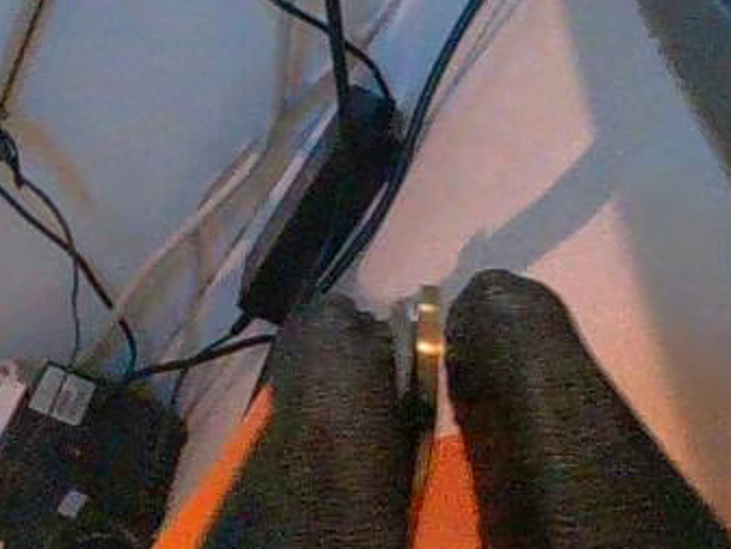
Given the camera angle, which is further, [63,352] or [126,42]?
[63,352]

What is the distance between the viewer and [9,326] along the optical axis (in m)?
0.580

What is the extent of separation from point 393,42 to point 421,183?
0.317 feet

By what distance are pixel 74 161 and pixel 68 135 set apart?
0.017 meters

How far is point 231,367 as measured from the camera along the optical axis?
0.532 meters

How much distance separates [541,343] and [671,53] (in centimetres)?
18.3

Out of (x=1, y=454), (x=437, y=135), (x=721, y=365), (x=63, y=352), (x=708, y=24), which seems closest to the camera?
(x=721, y=365)

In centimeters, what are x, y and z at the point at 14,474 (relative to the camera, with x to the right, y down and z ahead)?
(-20.8, 11.8, 51.1)

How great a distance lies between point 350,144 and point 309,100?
0.159 ft

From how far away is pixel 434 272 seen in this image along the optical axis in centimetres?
31.9

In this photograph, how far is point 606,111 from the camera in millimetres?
257

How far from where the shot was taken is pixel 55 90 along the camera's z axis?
46.2 cm

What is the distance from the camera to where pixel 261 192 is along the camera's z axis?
0.489 metres

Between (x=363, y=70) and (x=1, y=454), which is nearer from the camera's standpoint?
(x=363, y=70)

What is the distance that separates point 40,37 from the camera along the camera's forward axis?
442mm

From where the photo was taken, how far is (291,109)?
0.457 m

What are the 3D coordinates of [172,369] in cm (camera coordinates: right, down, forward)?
(-11.8, 5.9, 53.0)

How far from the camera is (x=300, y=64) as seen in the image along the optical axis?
0.442m

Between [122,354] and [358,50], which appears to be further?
[122,354]

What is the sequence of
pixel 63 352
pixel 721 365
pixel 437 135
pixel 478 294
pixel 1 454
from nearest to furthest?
pixel 478 294, pixel 721 365, pixel 437 135, pixel 1 454, pixel 63 352

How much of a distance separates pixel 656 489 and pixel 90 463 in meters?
0.500

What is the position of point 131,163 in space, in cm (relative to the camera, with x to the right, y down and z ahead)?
(-13.2, -6.2, 48.7)

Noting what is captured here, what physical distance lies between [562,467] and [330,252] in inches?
14.56
